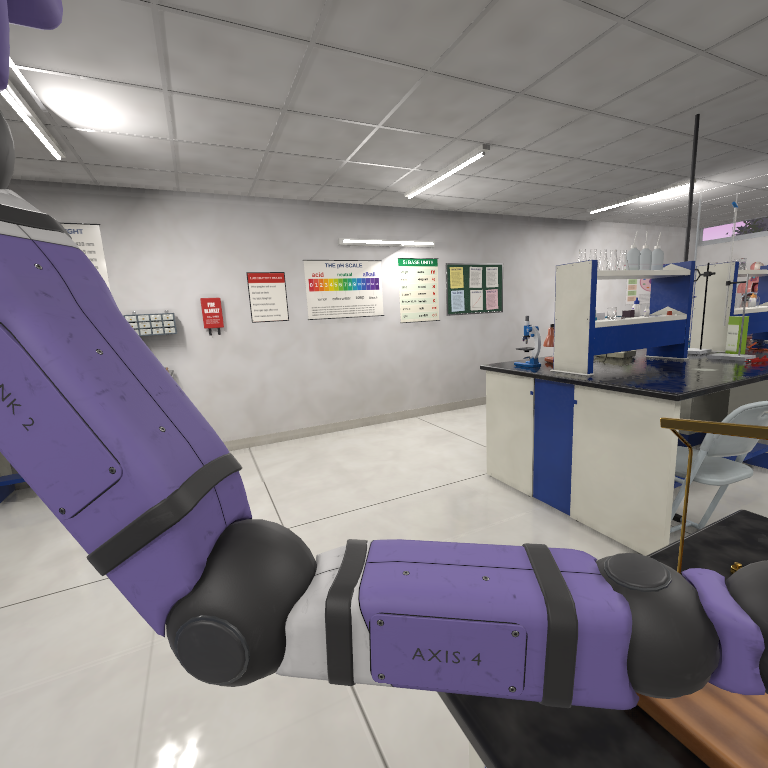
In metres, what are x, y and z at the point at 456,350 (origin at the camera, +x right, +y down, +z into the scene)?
(0.951, -0.440, 5.128)

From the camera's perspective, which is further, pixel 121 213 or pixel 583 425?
pixel 121 213

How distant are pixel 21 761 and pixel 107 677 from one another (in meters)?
0.294

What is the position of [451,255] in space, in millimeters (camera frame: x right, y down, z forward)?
(846, -1610, 4895)

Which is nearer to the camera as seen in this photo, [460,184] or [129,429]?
[129,429]

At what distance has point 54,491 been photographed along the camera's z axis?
0.224 metres

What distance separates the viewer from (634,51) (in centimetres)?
191.3

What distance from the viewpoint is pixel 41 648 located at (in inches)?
65.52

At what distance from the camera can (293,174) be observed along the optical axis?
10.853 ft

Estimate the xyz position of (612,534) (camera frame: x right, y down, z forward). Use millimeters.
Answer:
(1280, 843, 2189)

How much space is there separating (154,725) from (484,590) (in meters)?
1.720

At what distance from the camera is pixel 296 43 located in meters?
1.731

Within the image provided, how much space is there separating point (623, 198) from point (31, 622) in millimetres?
6277

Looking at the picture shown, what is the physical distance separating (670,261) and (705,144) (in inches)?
173.29

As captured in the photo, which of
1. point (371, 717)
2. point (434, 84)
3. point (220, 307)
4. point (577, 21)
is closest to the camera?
point (371, 717)

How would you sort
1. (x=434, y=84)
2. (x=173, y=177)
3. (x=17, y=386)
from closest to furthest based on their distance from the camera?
1. (x=17, y=386)
2. (x=434, y=84)
3. (x=173, y=177)

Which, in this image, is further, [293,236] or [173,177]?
[293,236]

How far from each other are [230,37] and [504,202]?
11.822 ft

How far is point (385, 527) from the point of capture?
8.069ft

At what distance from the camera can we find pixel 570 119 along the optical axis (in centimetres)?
258.6

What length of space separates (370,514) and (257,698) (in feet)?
4.297

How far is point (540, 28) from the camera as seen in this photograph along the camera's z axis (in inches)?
67.67

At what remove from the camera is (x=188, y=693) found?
142.6cm
